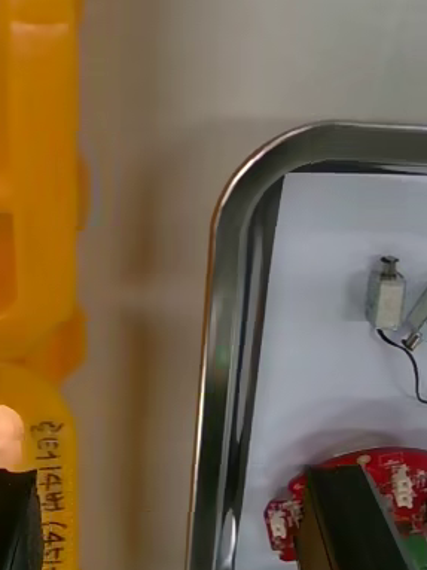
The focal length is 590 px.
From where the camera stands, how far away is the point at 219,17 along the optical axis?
7.42 inches

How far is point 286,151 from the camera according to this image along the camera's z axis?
0.593 feet

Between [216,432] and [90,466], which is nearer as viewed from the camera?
[216,432]

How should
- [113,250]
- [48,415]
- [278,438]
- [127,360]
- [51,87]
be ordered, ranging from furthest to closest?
[278,438] → [127,360] → [113,250] → [48,415] → [51,87]

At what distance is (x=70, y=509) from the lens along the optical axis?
7.53 inches

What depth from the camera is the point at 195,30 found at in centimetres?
19.0

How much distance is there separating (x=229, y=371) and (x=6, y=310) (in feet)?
0.286

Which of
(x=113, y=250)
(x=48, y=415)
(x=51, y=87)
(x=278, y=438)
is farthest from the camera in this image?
(x=278, y=438)

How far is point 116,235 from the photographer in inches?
8.75

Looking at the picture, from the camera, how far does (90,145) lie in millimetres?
205

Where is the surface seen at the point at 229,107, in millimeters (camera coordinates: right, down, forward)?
(6, -63, 203)

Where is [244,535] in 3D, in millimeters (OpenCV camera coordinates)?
(14, 118, 294)

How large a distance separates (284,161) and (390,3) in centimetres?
6.8

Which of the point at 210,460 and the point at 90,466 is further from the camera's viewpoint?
the point at 90,466

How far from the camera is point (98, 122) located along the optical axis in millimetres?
202

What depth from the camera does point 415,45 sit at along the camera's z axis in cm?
19.8

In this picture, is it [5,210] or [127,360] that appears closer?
[5,210]

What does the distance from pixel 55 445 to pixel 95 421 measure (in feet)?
0.274

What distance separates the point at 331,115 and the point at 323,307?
7.6cm

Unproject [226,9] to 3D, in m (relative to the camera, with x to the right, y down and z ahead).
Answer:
(0.005, -0.092, 0.188)

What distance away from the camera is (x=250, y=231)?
0.664ft

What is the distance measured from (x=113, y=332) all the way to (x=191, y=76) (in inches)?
4.22

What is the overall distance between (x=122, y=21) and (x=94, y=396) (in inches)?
6.06
